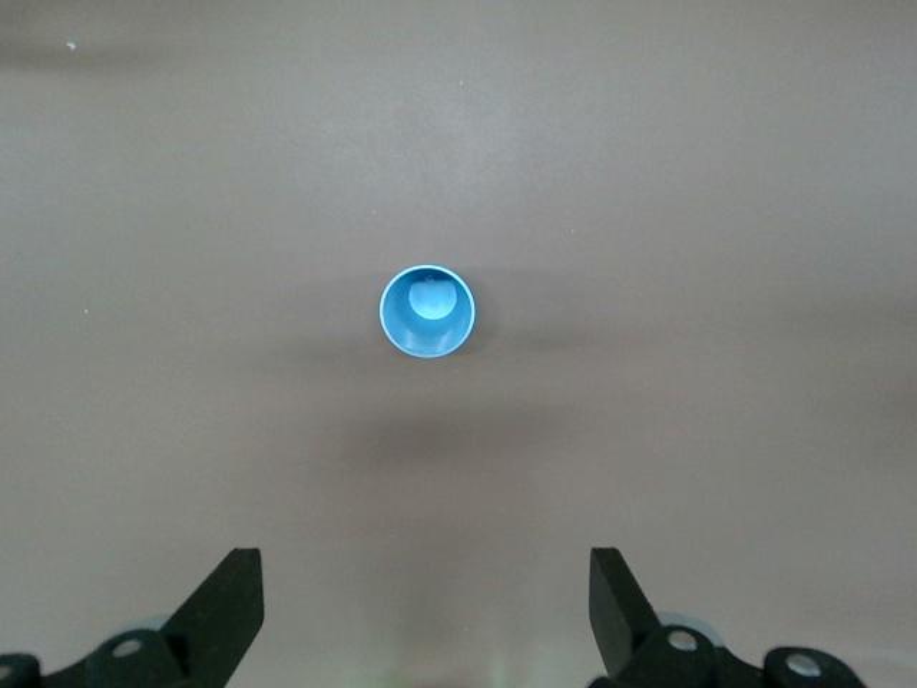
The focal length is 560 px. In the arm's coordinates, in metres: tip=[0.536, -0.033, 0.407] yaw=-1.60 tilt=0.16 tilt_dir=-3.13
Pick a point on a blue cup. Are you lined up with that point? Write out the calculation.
Blue cup: pixel (427, 301)
Spot straight below the gripper: (449, 311)
Gap right in the image ≈ -0.022 m
Gap up in the image ≈ 0.009 m
Image right, in the arm's axes = (cos(yaw), sin(yaw)) = (cos(-1.60), sin(-1.60)) = (-0.029, -1.000)
Image up, in the arm's axes = (-sin(yaw), cos(yaw)) = (1.000, -0.029)
Move = gap right × image right + gap up × image up = -0.022 × (-0.029, -1.000) + 0.009 × (1.000, -0.029) = (0.010, 0.022) m
Target = tip + move = (0.536, -0.033) + (0.010, 0.022) = (0.546, -0.011) m
Distance to move = √(0.010² + 0.022²) = 0.024 m
Lined up (within 0.02 m)? 0.024 ≥ 0.02, so no
